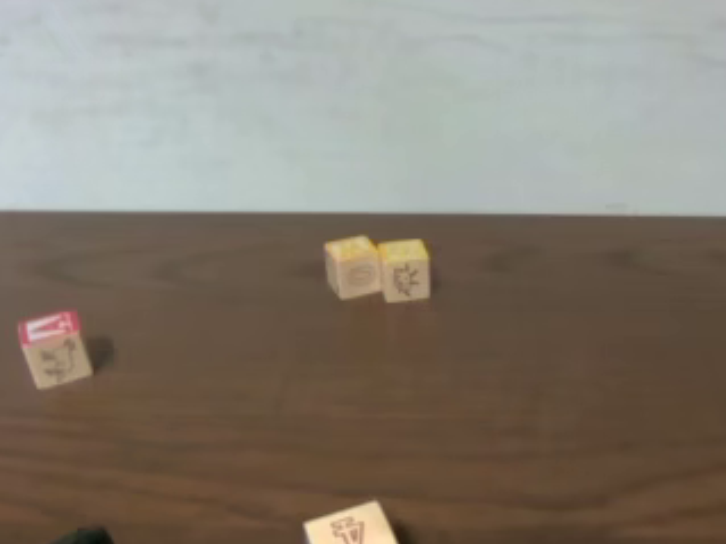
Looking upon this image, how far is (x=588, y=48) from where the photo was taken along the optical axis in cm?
51.1

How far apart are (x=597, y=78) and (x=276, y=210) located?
0.270 m

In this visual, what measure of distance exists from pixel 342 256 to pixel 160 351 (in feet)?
0.401

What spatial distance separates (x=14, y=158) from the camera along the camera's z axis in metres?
0.640

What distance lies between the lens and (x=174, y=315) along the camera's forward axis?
495 millimetres

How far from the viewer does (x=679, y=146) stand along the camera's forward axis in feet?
1.733

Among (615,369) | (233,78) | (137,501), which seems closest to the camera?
(137,501)

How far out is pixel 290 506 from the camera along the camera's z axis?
0.336 metres

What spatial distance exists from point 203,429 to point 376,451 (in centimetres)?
9.2

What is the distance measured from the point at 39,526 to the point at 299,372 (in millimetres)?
147

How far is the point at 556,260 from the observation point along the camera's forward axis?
0.515 metres

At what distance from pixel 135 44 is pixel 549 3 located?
30.1cm

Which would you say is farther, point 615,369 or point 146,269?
point 146,269

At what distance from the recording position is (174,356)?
453mm

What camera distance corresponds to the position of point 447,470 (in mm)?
344

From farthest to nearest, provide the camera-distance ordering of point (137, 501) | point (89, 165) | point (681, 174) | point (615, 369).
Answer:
point (89, 165) → point (681, 174) → point (615, 369) → point (137, 501)

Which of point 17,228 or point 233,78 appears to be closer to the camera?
point 233,78

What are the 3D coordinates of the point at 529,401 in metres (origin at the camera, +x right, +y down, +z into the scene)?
(0.089, 0.069, 0.382)

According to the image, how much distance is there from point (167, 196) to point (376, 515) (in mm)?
410

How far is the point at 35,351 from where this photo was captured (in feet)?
1.395

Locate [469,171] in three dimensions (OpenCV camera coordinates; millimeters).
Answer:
(84, -77, 569)

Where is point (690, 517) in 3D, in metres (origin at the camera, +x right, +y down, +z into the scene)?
(0.143, 0.107, 0.299)

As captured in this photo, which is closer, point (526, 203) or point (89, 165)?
point (526, 203)
